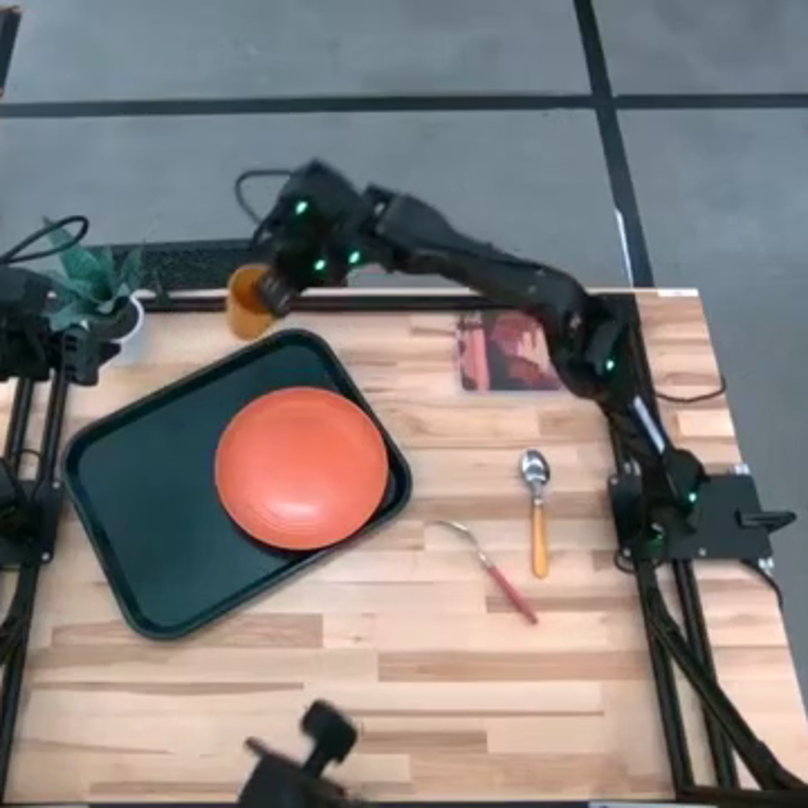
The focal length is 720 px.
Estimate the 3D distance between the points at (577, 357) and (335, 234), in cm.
30.6
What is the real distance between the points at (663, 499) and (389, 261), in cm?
47.4
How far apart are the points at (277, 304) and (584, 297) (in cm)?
35.0
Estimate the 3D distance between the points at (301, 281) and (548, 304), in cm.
31.5
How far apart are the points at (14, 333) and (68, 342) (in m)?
0.059
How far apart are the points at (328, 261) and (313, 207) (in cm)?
8.2
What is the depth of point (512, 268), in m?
0.751
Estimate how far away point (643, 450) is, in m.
0.868
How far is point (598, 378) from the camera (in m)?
0.771
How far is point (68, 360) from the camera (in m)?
0.710
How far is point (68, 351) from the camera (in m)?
0.708
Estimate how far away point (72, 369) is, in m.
0.707
